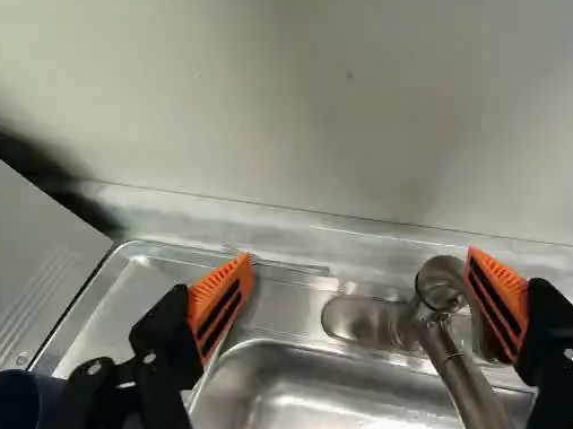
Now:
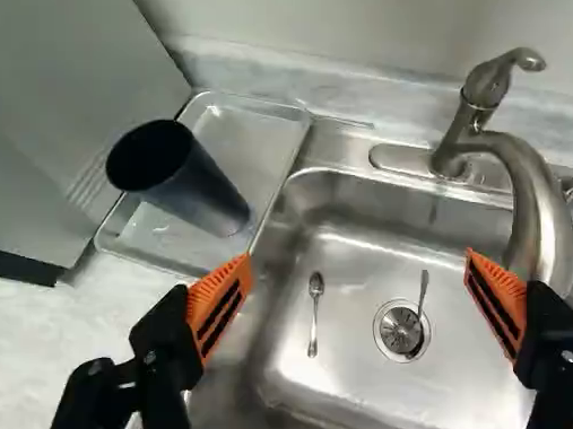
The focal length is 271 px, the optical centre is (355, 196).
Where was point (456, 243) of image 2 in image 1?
[448, 400]
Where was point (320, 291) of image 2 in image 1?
out of view
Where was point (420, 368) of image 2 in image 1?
out of view
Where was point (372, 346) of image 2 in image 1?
out of view
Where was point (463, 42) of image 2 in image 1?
[418, 199]
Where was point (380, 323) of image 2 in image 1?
out of view
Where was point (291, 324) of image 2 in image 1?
out of view
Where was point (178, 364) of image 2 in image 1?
on the gripper
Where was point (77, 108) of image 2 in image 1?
out of view
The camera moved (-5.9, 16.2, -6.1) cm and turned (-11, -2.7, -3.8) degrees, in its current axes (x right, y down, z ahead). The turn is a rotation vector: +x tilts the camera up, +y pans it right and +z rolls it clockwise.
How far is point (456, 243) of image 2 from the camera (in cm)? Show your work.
Match in image 1: (448, 400)
Lens distortion: small
Without the rotation = (448, 400) rotated by (11, 2.7, 3.8) degrees = (440, 336)
Shift in y = 336 - 243 = 93 px
Pixels from centre = 336 - 196 = 140 px
Depth = (focal length * move down - pixels from centre * move ahead) / shift = (271 * 16.2 - 140 * (-6.1)) / 93 = (4390.2 - (-854)) / 93 = 5244.2 / 93 = 56.4 cm
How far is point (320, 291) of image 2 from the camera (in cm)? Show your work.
Match in image 1: out of view, so can't triangulate
Estimated depth: about 56.6 cm
